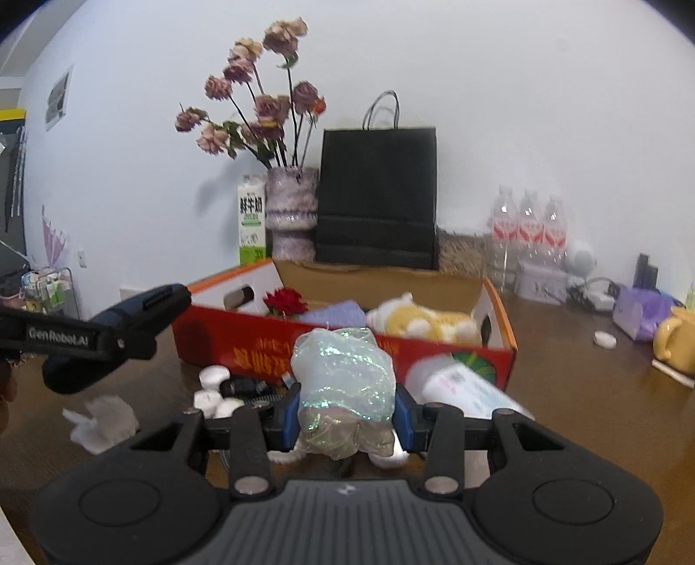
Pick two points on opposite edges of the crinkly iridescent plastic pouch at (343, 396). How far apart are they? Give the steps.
True size ≈ 5.8 cm
Edges: (341, 329), (346, 458)
Apparent size = √((346 - 341)² + (458 - 329)²) = 129 px
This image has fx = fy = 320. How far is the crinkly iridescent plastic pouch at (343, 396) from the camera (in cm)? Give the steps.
Distance = focal length · true size / apparent size = 320 · 5.8 / 129 = 14.4 cm
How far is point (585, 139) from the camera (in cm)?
53.8
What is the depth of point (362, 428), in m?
0.121
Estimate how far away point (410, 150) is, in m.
0.595
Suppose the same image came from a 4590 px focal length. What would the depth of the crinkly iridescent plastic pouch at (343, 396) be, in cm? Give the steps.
Distance = focal length · true size / apparent size = 4590 · 5.8 / 129 = 206.4 cm
